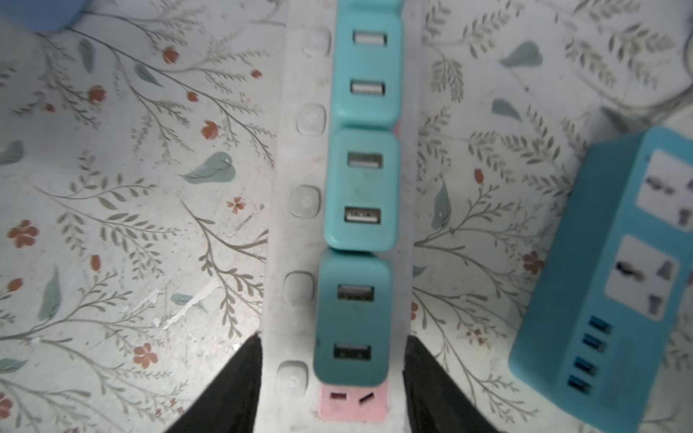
If a ripple spread out evenly in all directions from the camera, which object would it pass second, the teal socket block at (354,275) or the white power strip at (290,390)? the white power strip
If the camera were focused on the teal socket block at (354,275), would switching to the white power strip mean focusing nearer? no
In a y-up frame laid over the photo, is the y component of the offset vector from the free teal socket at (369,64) toward the teal socket block at (354,275) negative or positive? negative
